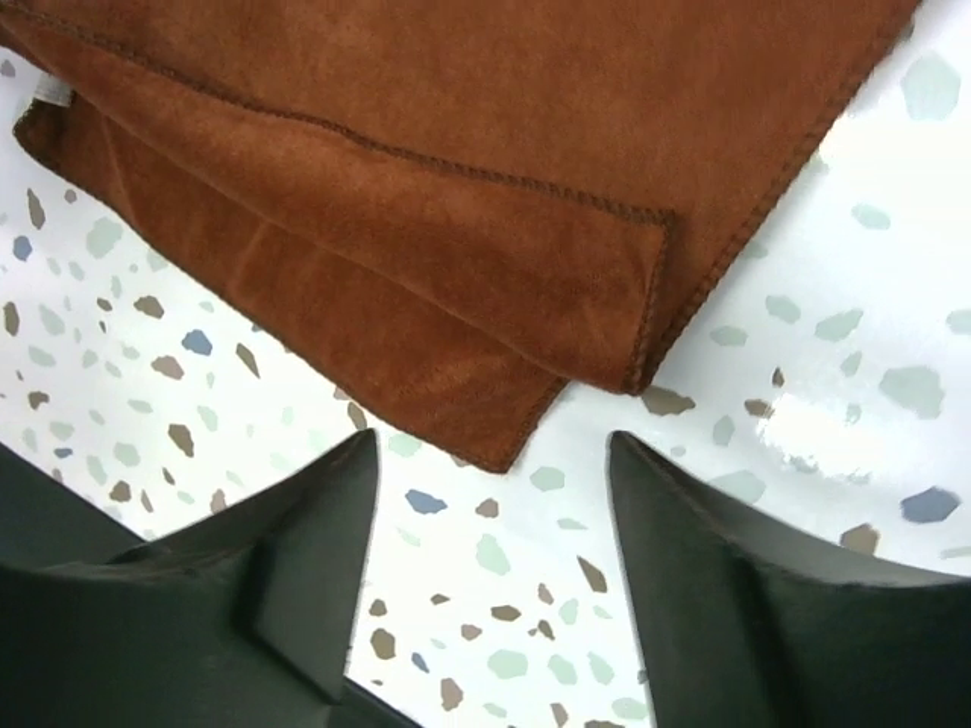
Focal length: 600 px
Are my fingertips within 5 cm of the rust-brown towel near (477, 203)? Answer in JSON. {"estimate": false}
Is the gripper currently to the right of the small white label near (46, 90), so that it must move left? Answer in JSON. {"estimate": true}
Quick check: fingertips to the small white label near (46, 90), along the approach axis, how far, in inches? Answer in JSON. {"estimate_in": 6.9}
